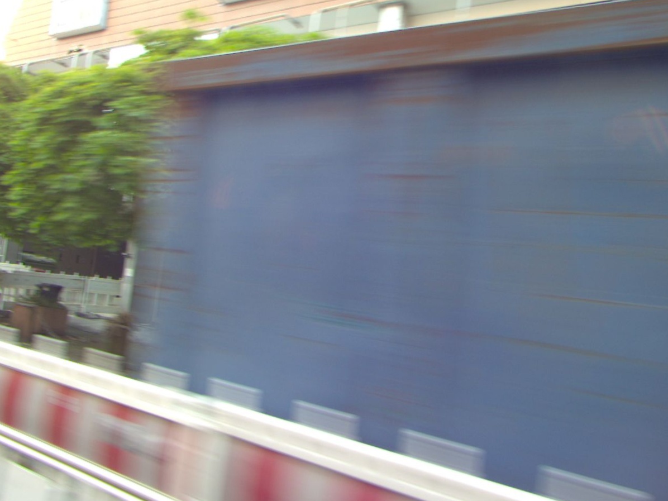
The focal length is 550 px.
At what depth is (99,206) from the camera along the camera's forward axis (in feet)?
19.1

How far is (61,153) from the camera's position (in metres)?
6.45

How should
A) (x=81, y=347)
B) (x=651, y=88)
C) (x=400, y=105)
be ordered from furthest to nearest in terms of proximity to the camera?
(x=81, y=347)
(x=400, y=105)
(x=651, y=88)

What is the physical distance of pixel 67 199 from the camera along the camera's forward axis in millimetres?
5883

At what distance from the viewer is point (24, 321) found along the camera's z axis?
31.0 ft

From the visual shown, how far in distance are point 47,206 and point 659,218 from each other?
734 cm

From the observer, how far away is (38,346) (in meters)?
9.36

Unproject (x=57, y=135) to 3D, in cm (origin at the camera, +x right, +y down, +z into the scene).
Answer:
(-299, -118, 615)

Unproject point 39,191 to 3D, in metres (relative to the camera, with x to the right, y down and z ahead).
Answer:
(-3.52, -0.66, 6.75)

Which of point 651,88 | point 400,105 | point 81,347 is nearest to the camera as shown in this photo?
point 651,88

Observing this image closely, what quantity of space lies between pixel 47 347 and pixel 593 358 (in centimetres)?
994

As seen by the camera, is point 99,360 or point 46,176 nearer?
point 46,176

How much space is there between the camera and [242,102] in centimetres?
207

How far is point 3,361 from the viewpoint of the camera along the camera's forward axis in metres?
7.71

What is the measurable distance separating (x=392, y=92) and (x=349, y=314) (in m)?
0.68

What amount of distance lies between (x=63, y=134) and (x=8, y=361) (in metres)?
3.53

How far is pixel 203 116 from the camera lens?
7.12ft

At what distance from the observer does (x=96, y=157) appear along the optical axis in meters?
5.59

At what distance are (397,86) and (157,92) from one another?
3.63 feet

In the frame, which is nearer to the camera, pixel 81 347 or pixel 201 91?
pixel 201 91

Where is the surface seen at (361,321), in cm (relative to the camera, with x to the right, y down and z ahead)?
(9, 22, 177)

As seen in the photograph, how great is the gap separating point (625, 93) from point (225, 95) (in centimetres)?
136
